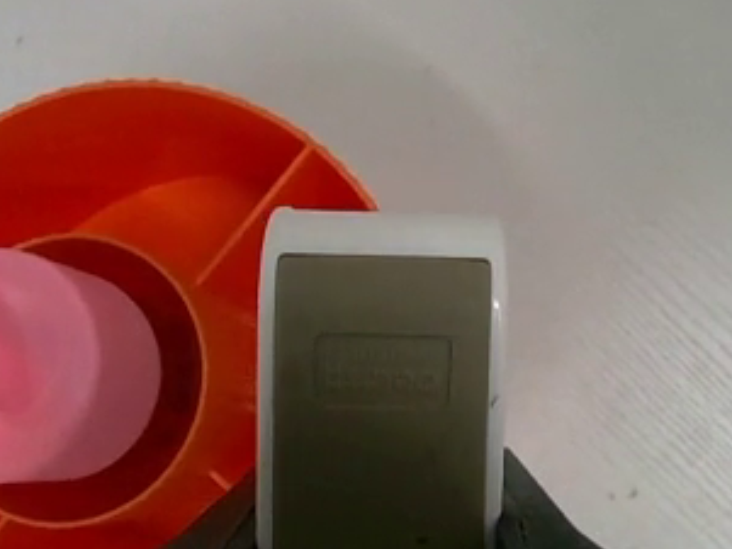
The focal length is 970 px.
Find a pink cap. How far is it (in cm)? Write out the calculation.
Location: (18, 363)
Edges: (19, 251), (19, 479)
Size in the image = 479 - 251 = 228 px
Real size: about 4.0 cm
Distance from the camera = focal length * real size / size in the image = 970 * 4.0 / 228 = 17.0 cm
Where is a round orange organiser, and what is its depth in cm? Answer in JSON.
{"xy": [147, 183], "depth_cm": 28.8}
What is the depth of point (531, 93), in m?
0.318
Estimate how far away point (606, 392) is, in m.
0.304
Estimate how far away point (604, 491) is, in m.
0.300
